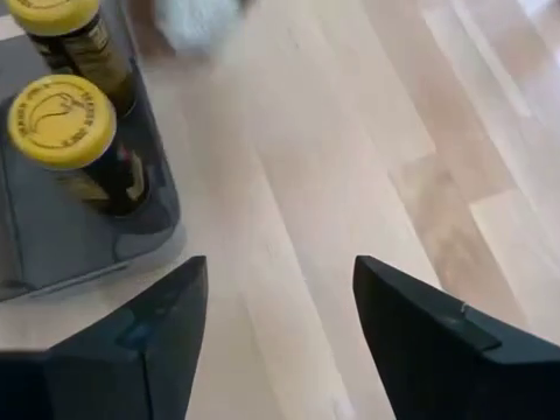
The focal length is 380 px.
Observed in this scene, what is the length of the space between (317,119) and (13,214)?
0.252 metres

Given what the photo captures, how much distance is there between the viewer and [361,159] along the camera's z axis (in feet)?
1.022

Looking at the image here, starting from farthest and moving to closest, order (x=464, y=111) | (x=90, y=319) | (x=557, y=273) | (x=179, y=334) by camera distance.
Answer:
1. (x=464, y=111)
2. (x=557, y=273)
3. (x=90, y=319)
4. (x=179, y=334)

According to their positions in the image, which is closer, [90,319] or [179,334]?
[179,334]

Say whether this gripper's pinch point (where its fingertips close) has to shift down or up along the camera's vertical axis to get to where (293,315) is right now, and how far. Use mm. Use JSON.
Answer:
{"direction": "down", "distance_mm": 58}

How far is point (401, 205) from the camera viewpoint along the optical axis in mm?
304

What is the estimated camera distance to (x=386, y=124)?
322mm

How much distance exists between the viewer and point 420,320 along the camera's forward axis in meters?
0.078

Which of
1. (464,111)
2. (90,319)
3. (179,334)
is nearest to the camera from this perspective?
(179,334)

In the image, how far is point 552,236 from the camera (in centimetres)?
31.0

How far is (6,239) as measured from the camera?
0.871 feet

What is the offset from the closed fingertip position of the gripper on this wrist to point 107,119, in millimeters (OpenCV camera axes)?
(-88, -64, 74)

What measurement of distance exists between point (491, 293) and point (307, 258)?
13.8 centimetres

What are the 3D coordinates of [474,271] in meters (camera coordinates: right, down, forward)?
(0.144, 0.046, 0.296)

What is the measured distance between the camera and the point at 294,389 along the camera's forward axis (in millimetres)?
261

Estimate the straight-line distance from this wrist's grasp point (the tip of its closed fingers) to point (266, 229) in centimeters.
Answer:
17.9

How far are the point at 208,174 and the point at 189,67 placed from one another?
0.101 meters

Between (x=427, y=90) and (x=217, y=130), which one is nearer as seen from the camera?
(x=217, y=130)

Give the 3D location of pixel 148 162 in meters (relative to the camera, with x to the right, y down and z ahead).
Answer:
(-0.105, -0.038, 0.292)

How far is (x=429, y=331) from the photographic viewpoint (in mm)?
75

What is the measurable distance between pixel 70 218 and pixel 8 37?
0.487 feet

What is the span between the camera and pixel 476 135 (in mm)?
327

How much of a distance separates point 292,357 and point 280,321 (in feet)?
0.084

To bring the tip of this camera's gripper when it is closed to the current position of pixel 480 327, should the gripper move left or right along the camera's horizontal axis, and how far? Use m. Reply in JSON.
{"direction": "right", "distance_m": 0.034}

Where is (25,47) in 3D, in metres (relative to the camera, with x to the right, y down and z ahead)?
(-0.198, -0.127, 0.274)

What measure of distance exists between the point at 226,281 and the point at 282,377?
3.01 inches
